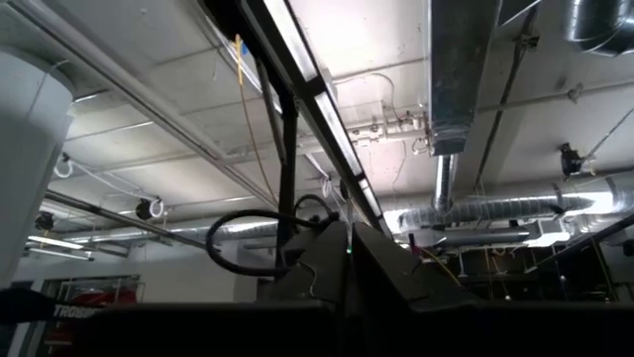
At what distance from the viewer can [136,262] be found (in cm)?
551.5

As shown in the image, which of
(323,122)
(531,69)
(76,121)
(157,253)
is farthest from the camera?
(157,253)

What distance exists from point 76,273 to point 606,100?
7.660 metres

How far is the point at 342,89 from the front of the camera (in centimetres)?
263.3

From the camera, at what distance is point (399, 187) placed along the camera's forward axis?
13.615ft

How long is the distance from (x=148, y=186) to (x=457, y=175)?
3837 millimetres

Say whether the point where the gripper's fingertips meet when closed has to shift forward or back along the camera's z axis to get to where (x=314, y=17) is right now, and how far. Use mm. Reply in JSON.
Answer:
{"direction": "forward", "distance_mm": 1930}

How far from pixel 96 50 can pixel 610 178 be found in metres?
5.110

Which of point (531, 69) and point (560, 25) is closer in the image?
point (560, 25)

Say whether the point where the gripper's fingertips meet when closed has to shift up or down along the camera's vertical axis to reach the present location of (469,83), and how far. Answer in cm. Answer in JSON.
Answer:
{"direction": "up", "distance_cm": 66.2}

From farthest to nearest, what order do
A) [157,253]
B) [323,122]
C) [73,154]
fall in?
[157,253]
[73,154]
[323,122]

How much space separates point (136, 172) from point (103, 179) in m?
0.482

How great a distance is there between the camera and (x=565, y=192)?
12.305 feet

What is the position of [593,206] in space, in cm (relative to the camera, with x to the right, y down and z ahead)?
(319.6, 30.8, 372.0)

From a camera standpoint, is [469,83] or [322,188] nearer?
[469,83]

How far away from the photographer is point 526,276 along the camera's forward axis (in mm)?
4900

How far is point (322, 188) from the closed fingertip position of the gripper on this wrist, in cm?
416.6

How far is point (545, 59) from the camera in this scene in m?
2.338

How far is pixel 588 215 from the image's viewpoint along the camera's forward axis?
4.083 metres

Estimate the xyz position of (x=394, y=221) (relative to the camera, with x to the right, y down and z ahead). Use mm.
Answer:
(1032, 567, 4430)

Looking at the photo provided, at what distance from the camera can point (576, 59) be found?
2333 millimetres

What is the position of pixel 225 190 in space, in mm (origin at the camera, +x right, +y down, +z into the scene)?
(-1228, 139, 4206)

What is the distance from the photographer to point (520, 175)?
3826 millimetres

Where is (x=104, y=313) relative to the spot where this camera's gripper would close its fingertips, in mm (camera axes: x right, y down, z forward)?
(-34, -4, -74)

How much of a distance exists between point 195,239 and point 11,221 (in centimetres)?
290.5

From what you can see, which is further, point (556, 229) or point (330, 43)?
point (556, 229)

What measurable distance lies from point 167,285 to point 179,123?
3515 mm
